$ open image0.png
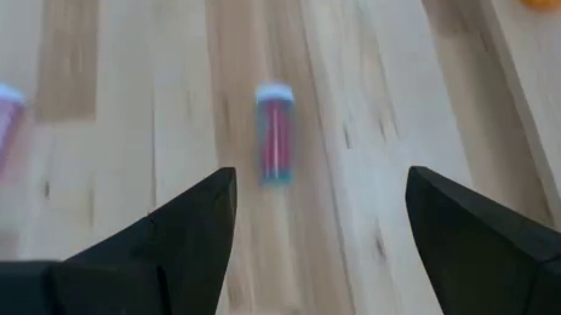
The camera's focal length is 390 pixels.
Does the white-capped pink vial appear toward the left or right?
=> left
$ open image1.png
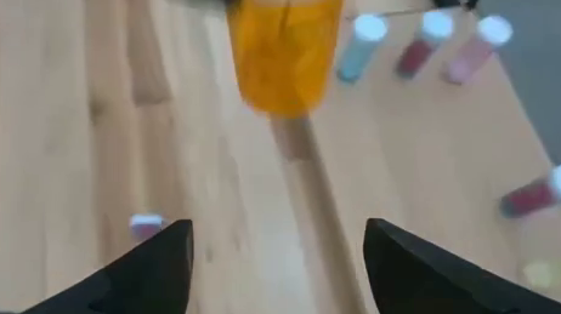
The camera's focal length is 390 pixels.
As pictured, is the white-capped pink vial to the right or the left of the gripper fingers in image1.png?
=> right
